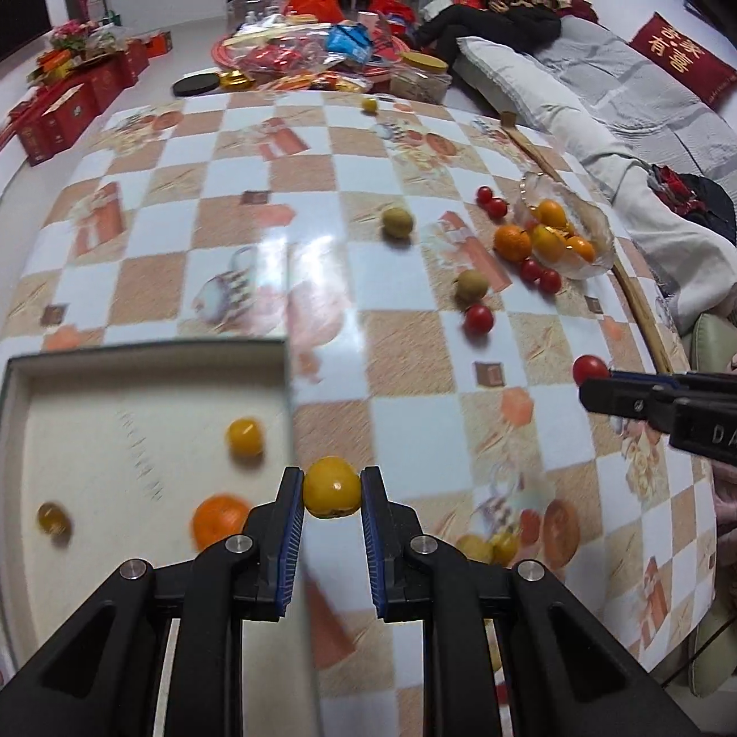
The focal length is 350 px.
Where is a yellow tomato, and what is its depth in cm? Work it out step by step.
Position in the image: (332, 486)
Edge pixels: (331, 456), (333, 518)
Size in the image = √((333 - 331)² + (518 - 456)²) = 62 px
Real size ≈ 2.2 cm
Depth = focal length × real size / size in the image = 350 × 2.2 / 62 = 12.4 cm
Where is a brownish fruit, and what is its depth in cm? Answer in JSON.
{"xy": [54, 517], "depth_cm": 15.6}
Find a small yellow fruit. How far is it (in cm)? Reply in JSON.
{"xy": [245, 437], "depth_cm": 18.9}
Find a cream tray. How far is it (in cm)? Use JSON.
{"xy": [142, 363], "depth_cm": 20.2}
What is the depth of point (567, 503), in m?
0.213
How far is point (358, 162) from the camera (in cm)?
30.9
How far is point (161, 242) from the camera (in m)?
0.254
